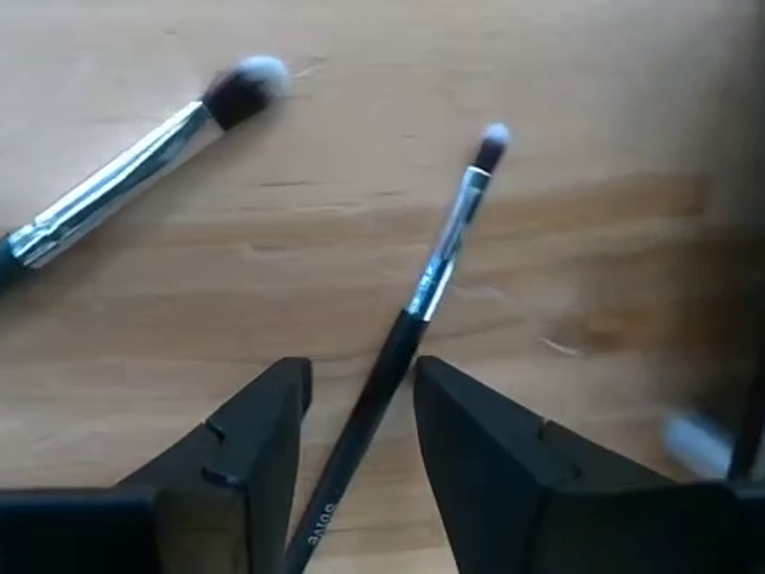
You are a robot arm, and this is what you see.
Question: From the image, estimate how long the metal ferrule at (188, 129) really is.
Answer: approx. 3.9 cm

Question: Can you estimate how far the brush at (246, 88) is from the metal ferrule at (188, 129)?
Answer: approx. 1.1 cm

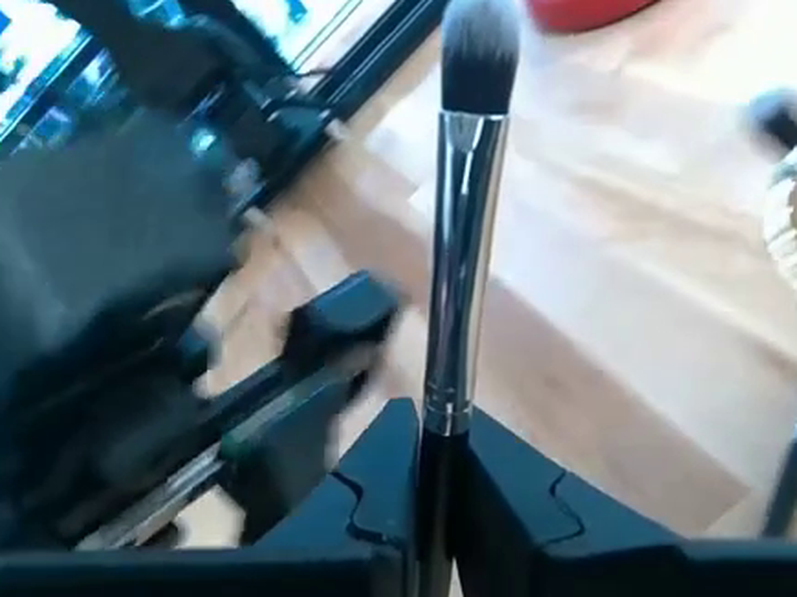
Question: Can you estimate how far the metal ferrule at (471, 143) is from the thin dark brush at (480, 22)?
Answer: approx. 1.3 cm

